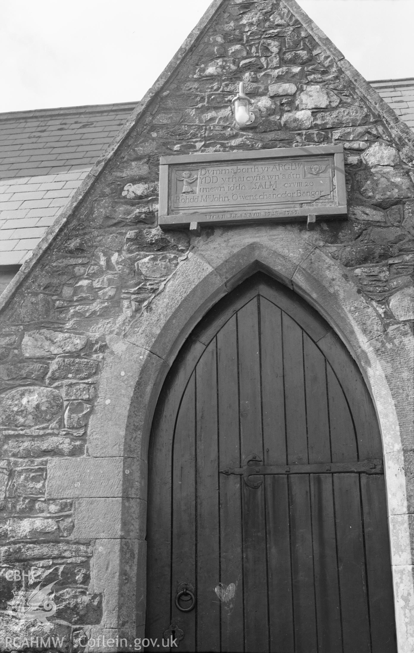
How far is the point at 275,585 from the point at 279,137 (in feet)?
9.81

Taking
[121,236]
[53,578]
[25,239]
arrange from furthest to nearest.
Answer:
[25,239], [121,236], [53,578]

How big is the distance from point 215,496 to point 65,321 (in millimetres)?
1531

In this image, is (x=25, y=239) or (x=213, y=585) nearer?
(x=213, y=585)

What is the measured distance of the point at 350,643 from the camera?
3.58m

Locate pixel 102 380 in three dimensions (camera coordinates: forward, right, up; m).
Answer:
(3.89, -0.67, -0.35)

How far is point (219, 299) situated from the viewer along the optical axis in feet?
14.0

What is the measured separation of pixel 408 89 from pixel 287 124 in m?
3.83

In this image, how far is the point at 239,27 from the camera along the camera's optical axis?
4.56 m

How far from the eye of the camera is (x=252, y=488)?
3.90 metres

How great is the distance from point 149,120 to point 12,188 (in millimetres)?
2622

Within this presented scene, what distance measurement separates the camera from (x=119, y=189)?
428 cm

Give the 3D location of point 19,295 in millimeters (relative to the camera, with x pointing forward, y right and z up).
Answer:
(4078, -1273, 209)

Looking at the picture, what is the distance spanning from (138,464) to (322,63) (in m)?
3.11

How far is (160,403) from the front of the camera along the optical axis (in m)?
4.15

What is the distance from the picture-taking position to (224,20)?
460 centimetres

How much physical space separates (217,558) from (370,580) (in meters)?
0.95

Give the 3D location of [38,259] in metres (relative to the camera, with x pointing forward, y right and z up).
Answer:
(4.14, -1.16, 0.46)

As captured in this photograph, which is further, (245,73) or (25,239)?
(25,239)

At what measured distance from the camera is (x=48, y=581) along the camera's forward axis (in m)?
3.54

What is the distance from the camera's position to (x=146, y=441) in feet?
13.0

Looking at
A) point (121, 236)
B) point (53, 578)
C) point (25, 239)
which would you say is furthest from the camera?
point (25, 239)
